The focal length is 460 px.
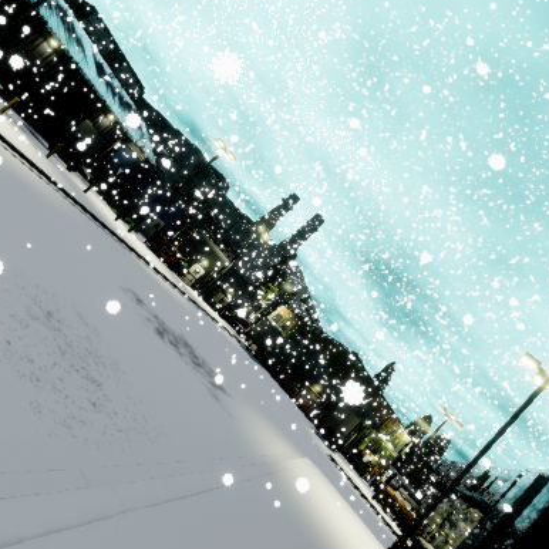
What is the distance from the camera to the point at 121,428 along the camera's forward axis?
24.6ft

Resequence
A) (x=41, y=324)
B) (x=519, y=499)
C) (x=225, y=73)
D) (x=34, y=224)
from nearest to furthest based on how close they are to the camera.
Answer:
(x=225, y=73) < (x=41, y=324) < (x=519, y=499) < (x=34, y=224)

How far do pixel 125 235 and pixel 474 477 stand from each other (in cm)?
4833

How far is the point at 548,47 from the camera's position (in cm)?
1124

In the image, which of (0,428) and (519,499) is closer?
(0,428)

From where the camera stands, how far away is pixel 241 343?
53.9 metres

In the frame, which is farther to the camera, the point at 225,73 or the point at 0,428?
the point at 0,428

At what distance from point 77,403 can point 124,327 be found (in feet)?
19.2

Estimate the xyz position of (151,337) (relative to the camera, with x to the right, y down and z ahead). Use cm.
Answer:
(-395, 193, 1456)

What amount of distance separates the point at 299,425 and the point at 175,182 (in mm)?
25976

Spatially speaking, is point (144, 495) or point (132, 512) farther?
point (144, 495)

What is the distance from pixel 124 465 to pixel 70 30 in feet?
118

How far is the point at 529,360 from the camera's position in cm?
1931

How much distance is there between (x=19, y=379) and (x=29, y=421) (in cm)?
74

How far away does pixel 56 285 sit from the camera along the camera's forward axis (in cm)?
1004

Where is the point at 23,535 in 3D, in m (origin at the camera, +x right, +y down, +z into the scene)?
(-1.93, 1.97, 3.63)

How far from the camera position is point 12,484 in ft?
14.0

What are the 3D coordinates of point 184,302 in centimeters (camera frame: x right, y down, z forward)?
(-665, 184, 3305)

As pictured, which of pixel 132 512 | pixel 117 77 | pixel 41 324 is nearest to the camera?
pixel 132 512

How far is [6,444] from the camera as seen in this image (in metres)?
4.72

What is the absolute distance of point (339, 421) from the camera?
4711 cm

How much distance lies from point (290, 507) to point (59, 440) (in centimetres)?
836

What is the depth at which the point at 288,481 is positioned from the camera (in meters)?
14.7
